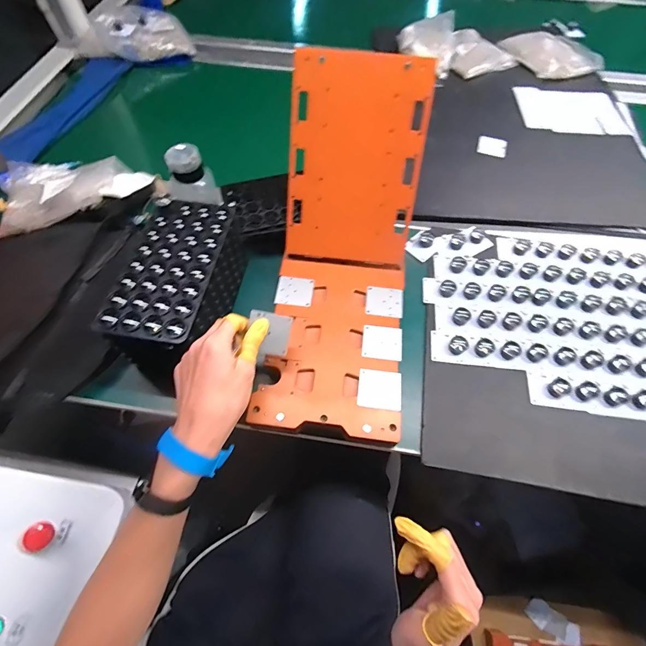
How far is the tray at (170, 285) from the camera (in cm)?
44.2
